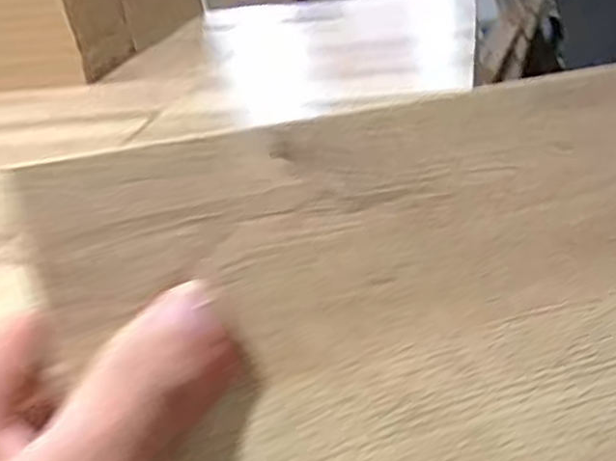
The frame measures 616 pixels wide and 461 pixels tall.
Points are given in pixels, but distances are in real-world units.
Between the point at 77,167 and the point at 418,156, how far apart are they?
9.2 cm

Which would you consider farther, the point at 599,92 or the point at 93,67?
the point at 93,67

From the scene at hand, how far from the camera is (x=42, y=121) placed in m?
0.805

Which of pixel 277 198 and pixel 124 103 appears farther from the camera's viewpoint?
pixel 124 103

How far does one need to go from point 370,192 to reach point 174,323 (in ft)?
0.215

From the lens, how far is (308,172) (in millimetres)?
207

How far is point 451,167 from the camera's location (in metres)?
0.212

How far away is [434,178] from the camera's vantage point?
0.691 ft

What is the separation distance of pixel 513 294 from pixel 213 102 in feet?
1.964

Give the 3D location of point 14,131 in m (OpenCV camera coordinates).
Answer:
(-0.275, -0.091, 0.785)

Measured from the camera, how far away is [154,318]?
182mm

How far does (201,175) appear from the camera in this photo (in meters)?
0.207

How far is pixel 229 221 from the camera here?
0.205m

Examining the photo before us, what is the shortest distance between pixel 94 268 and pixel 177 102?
23.97 inches

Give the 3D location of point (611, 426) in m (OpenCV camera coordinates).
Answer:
(0.093, 0.061, 0.200)

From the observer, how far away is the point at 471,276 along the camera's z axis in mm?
206

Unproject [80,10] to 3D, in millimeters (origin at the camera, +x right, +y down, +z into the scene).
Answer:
(-244, -244, 908)

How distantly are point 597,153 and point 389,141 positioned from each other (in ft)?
0.222

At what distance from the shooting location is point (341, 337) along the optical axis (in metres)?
0.200

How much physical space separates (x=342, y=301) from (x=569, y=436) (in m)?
0.080
